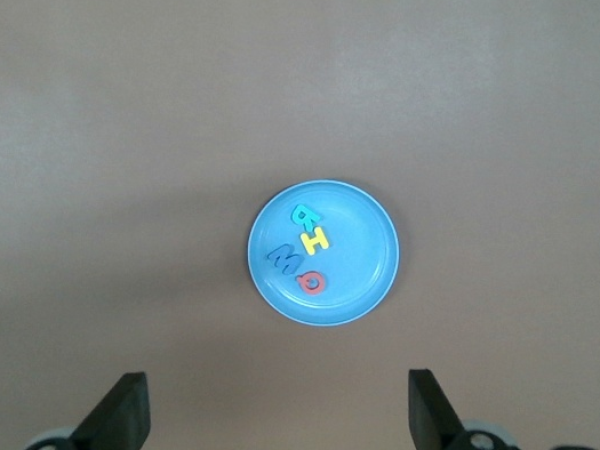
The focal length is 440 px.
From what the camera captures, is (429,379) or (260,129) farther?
(260,129)

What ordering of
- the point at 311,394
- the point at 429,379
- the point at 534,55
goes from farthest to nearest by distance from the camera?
the point at 311,394 > the point at 534,55 > the point at 429,379

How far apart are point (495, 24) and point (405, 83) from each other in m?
0.13

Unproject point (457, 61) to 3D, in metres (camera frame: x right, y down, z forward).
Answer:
(0.197, -0.205, 0.542)

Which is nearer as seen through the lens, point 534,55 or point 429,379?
point 429,379

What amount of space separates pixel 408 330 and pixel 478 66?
1.186 ft

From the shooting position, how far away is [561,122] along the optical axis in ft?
1.80

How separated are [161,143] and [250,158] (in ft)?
0.39

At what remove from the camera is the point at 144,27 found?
554 millimetres

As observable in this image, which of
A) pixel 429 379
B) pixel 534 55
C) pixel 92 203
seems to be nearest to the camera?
pixel 429 379

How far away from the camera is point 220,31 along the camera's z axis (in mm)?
550

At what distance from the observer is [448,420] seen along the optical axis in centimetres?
11.5

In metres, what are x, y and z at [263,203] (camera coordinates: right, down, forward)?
(-0.049, -0.028, 0.592)

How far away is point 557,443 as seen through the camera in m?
0.64

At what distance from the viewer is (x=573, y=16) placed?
0.52 m

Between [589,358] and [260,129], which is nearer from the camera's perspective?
[260,129]

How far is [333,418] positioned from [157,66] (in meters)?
0.55

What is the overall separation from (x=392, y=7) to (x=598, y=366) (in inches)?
22.25

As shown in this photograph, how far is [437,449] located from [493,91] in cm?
52.9

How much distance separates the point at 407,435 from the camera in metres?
0.65

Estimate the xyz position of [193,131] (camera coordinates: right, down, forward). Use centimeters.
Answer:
(-13.9, -12.2, 57.8)

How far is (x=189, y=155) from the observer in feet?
1.92

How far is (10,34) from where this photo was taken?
0.56 meters
